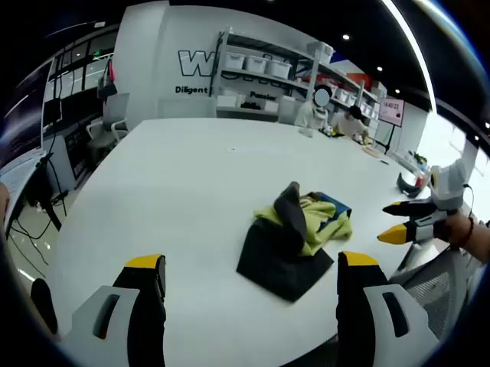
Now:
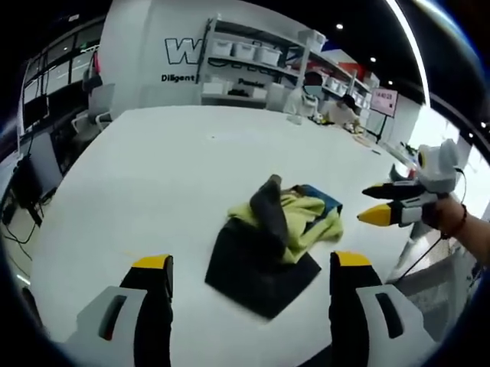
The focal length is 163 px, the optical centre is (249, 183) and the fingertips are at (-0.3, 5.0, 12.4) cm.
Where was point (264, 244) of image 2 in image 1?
[287, 238]
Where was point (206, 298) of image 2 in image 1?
[237, 285]
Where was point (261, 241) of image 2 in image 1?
[284, 236]
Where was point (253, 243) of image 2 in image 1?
[277, 238]
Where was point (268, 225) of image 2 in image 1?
[290, 223]
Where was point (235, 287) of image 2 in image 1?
[263, 275]
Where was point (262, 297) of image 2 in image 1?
[286, 284]
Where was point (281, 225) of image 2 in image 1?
[301, 223]
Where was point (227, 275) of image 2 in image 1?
[255, 265]
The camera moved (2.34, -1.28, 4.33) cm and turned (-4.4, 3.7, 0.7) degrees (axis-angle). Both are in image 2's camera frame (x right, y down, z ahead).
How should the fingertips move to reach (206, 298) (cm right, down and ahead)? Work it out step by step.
Match in image 1: (237, 285)
Lens distortion: too large to triangulate
Depth: about 15.0 cm
Right of the camera: about -5.0 cm
Down from the camera: about 13.4 cm
From the fingertips = (right, down, depth) - fingertips = (-5.0, 13.4, 15.0) - (-0.3, 5.0, 12.4) = (-4.7, 8.4, 2.6) cm
Would the fingertips close on that exact spot? no
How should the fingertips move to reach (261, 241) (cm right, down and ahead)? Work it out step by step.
Match in image 1: (284, 236)
Lens distortion: small
Corrected for the turn = (284, 236) rotated by (4.4, -3.7, -0.7) degrees = (273, 222)
Shift in y = 222 - 241 = -19 px
Pixels from centre = 222 - 183 = 39 px
Depth = (focal length * move down - pixels from centre * move ahead) / shift = (163 * (-1.28) - 39 * 4.33) / (-19) = (-208.64 - 168.87) / (-19) = -377.51 / (-19) = 19.9 cm
Right of the camera: about 1.6 cm
Down from the camera: about 7.4 cm
From the fingertips = (right, down, depth) - fingertips = (1.6, 7.4, 19.9) - (-0.3, 5.0, 12.4) = (1.9, 2.4, 7.5) cm
Would the fingertips close on that exact spot? no
